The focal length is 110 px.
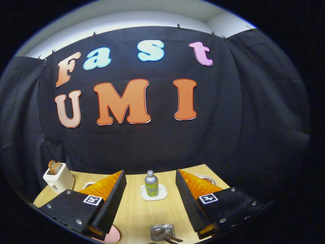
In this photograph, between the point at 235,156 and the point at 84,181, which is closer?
the point at 84,181

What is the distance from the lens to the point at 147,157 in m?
0.738

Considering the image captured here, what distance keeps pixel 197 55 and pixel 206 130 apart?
650mm

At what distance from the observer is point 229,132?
0.775 metres

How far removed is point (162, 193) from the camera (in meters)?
0.460

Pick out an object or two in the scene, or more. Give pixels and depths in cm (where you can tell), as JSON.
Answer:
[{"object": "white toaster", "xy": [58, 177]}, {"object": "light wooden table", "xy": [138, 213]}, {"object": "pink plate", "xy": [113, 235]}, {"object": "round dish", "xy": [207, 178]}, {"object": "dark handle", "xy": [174, 239]}, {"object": "white square coaster", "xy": [162, 193], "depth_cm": 46.2}]

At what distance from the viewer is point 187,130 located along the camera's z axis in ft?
2.457

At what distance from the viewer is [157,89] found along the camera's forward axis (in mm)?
668

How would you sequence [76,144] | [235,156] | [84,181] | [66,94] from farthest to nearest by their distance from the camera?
[235,156]
[76,144]
[66,94]
[84,181]

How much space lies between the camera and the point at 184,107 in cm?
71.6

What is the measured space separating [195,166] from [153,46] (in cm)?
104.1

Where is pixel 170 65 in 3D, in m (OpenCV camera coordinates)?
(0.061, -0.439, 0.654)

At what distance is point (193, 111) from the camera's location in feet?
2.390

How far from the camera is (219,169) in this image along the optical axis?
0.850 metres

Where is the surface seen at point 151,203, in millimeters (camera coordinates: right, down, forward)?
(-40, 448, 392)

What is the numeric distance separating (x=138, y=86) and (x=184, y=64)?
14.61 inches

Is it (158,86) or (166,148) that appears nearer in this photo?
(158,86)

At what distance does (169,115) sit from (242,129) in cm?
61.9
